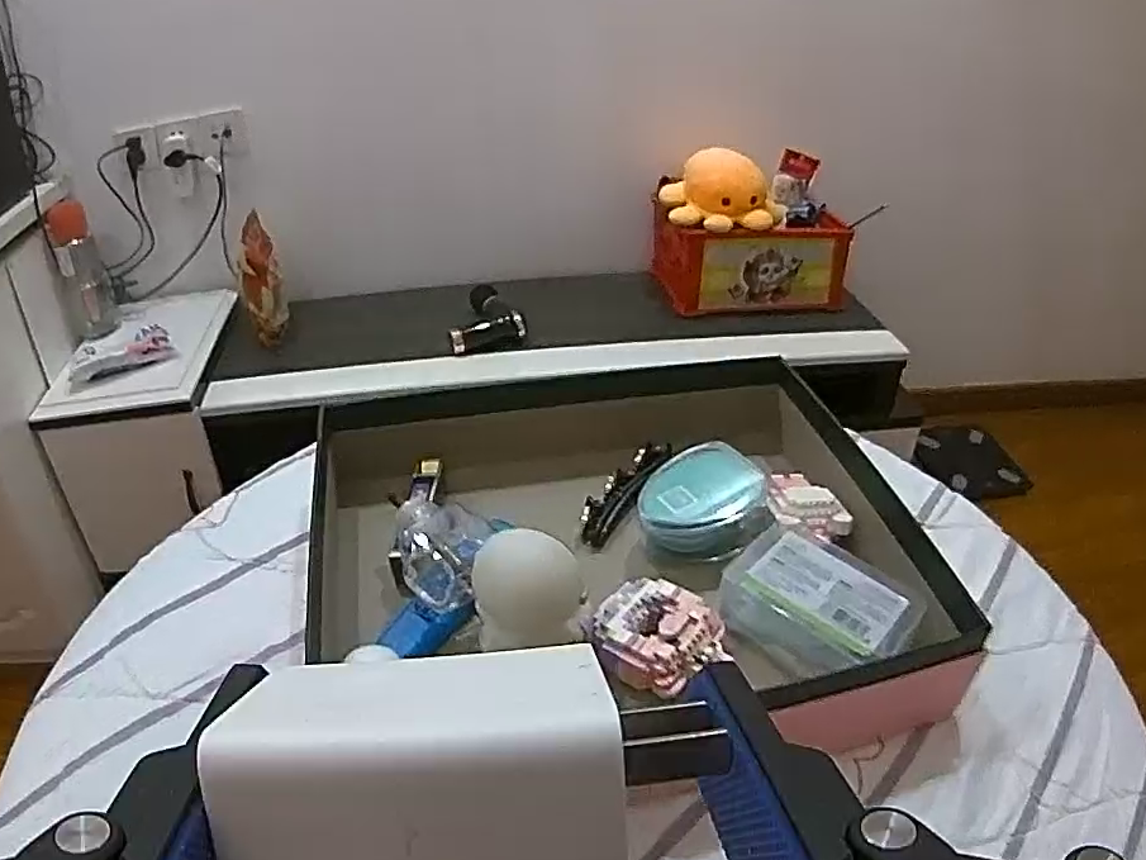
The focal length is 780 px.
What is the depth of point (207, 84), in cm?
118.4
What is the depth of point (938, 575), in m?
0.305
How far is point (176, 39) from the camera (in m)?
1.128
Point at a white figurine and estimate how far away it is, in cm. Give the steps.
Position in the image: (527, 575)
Opposite edges: (475, 592), (581, 581)
Size in the image = √((581 − 475)² + (592 − 581)²) = 107 px
Actual size ≈ 4.3 cm
Depth = focal length × actual size ÷ size in the image = 780 × 4.3 ÷ 107 = 31.3 cm
